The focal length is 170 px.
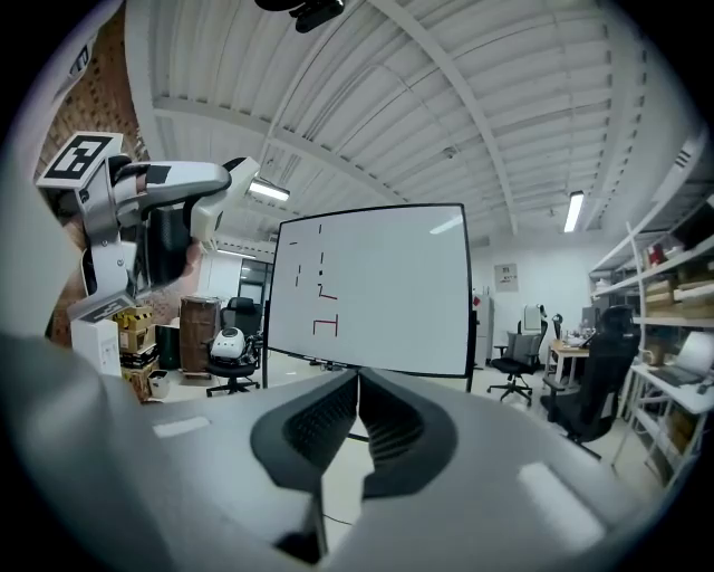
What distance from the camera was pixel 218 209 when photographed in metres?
0.124

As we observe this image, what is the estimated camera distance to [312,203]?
289.5cm

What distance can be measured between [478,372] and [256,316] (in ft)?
12.559

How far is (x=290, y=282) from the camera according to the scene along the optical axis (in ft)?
3.396

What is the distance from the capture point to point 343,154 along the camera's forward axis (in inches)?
70.07

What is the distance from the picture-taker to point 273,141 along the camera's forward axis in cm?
132.4

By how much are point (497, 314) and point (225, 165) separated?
4.408 meters

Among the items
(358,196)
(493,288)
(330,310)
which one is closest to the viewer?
(330,310)

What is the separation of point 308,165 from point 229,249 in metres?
3.579

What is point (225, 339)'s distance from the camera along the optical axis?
1.427m

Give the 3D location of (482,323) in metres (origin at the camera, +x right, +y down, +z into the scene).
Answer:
(2.534, 0.785, 2.942)

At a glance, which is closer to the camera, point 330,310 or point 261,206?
point 330,310

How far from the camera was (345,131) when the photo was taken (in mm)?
1440

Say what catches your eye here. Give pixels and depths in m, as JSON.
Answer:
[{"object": "whiteboard", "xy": [379, 284], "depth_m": 0.867}]

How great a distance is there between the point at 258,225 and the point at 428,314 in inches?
162.48

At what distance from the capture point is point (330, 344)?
895 mm

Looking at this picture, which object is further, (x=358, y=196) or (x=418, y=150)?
(x=358, y=196)

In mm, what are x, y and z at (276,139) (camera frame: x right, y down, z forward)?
(-854, -1510, 1307)
